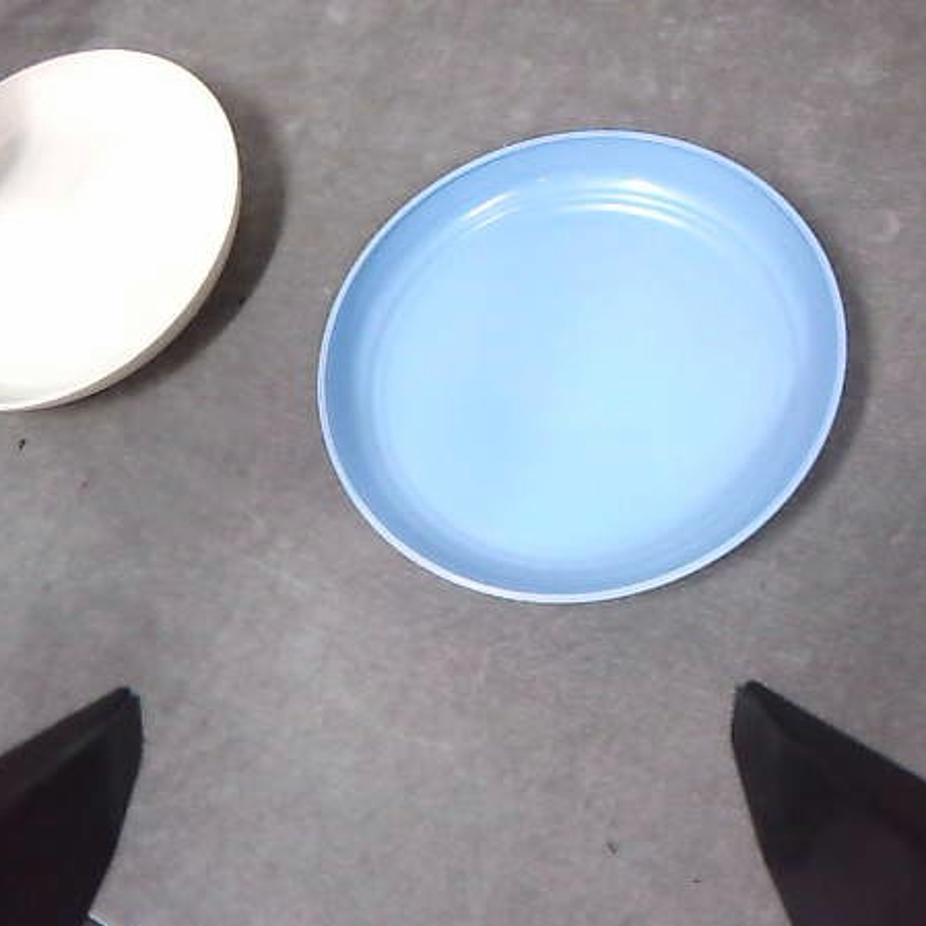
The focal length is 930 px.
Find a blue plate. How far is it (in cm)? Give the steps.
Position in the image: (586, 361)
Edge pixels: (318, 367), (844, 367)
Size in pixels = 844 - 318 = 526 px
True size: about 19.9 cm
Depth = focal length * true size / size in pixels = 930 * 19.9 / 526 = 35.2 cm
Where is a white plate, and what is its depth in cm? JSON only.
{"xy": [52, 229], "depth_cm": 47.2}
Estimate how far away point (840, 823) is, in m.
0.095
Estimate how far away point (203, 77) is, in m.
0.497
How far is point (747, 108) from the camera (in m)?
0.407
